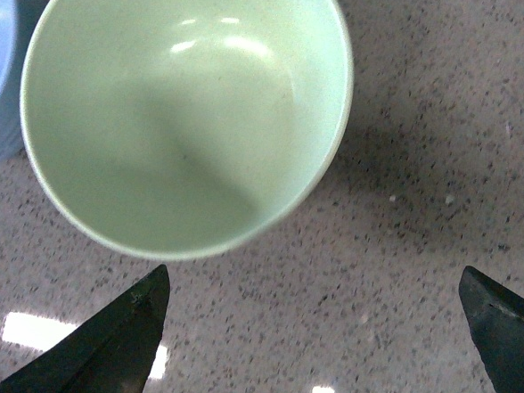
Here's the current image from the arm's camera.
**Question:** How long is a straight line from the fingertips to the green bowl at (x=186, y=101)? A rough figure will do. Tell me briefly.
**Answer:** My estimate: 0.13 m.

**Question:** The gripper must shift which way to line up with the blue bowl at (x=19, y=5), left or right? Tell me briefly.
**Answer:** Pretty sure it's left.

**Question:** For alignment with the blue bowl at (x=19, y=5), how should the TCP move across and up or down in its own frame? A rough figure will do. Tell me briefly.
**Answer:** Move the gripper 0.12 m left and 0.06 m up.

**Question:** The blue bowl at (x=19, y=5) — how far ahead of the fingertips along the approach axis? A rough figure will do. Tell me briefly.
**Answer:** 0.10 m ahead.

